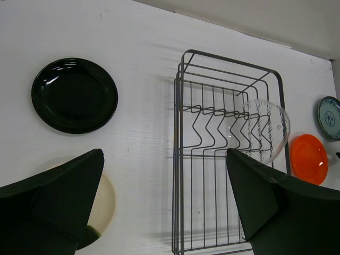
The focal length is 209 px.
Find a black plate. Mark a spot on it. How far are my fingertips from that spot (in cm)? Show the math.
Where the fingertips would meet: pixel (163, 153), depth ≈ 14.9 cm
Black plate: pixel (75, 94), depth ≈ 40.1 cm
Forward = object depth - fingertip depth = 40.1 - 14.9 = 25.2 cm
Right of the fingertips ≈ -18.1 cm
Down from the fingertips ≈ -8.5 cm
Straight-line distance = √(forward² + right² + down²) = √(25.2² + (-18.1)² + (-8.5)²) = 32.2 cm
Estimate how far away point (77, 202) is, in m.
0.109
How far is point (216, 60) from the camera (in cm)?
55.4
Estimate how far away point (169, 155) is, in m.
0.457
